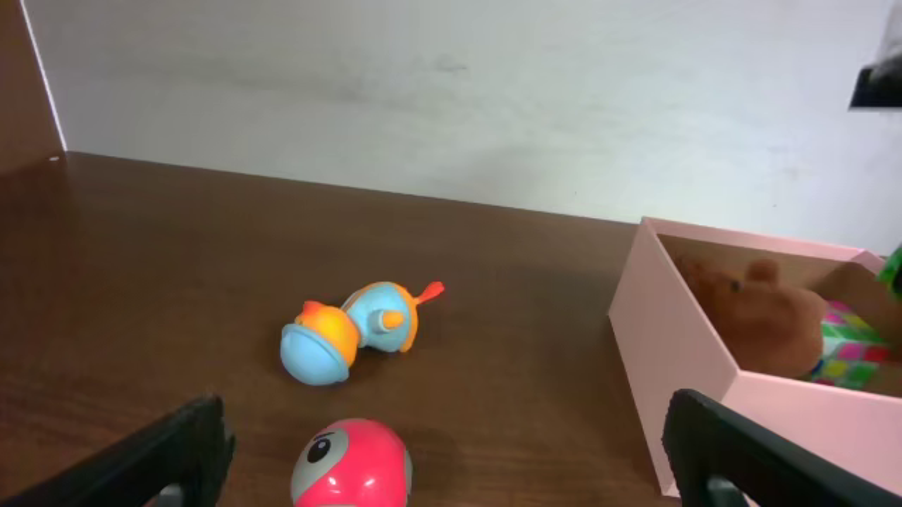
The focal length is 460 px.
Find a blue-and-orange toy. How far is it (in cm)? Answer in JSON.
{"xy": [374, 323], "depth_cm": 33.0}
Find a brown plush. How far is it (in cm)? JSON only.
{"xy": [765, 314], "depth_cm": 32.4}
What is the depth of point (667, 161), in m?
0.589
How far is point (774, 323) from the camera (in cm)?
32.2
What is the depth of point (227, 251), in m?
0.460
